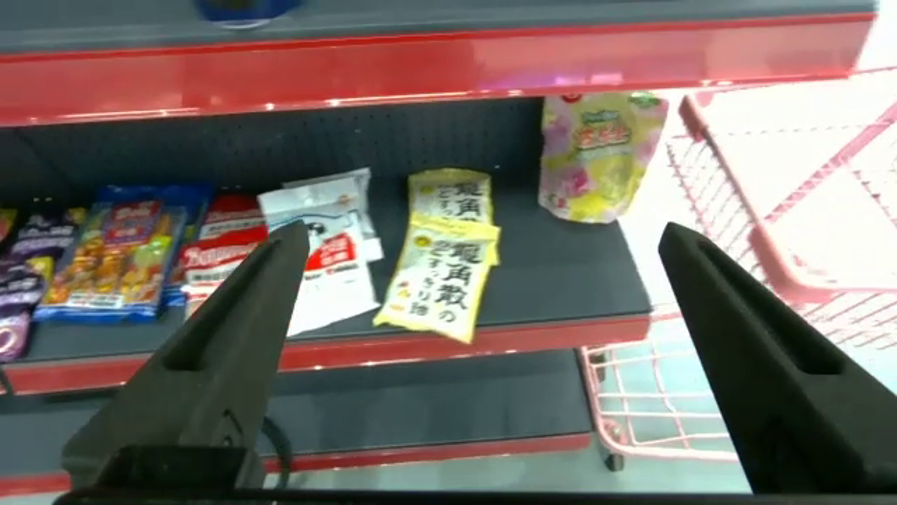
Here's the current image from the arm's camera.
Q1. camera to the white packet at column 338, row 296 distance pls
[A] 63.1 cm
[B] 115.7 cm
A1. A

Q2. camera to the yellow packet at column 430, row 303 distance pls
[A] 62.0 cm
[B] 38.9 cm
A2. A

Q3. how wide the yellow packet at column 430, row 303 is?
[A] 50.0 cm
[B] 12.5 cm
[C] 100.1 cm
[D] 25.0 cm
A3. B

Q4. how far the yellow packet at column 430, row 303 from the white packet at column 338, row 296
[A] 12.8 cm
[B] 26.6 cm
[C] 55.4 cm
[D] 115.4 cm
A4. A

